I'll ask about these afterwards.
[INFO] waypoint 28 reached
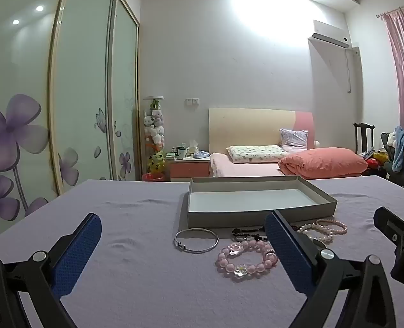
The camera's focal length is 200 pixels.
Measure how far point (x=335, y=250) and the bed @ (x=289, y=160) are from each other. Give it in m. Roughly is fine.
approximately 1.4 m

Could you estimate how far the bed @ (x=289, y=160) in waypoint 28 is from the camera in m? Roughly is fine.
approximately 1.6 m

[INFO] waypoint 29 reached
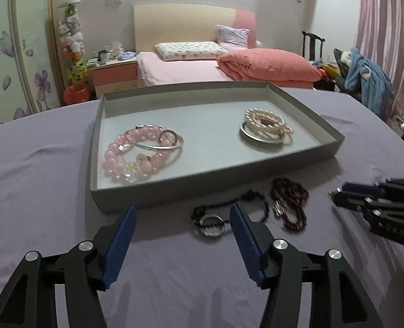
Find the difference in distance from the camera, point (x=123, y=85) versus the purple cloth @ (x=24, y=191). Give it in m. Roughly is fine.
approximately 1.5 m

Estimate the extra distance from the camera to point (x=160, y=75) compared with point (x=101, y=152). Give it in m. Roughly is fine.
approximately 1.1 m

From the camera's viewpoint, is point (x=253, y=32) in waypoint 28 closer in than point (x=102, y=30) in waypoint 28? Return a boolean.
false

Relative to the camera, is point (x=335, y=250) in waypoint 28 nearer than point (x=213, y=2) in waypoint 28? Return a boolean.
true

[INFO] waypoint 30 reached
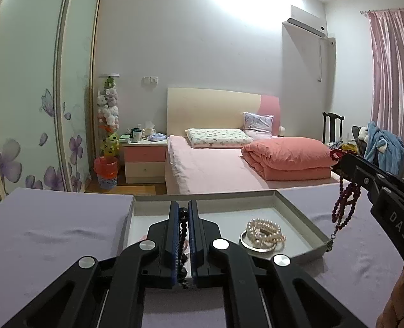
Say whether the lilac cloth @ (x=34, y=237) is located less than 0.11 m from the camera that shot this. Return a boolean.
false

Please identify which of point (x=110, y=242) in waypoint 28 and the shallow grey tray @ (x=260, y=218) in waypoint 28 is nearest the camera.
point (x=110, y=242) in waypoint 28

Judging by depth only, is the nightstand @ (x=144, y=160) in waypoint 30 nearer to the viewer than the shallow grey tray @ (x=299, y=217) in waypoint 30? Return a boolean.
false

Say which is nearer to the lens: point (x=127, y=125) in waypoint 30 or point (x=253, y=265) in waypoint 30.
point (x=253, y=265) in waypoint 30

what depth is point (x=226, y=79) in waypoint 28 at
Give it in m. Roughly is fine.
approximately 2.3 m

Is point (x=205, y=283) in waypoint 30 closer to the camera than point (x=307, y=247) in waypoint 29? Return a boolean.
true

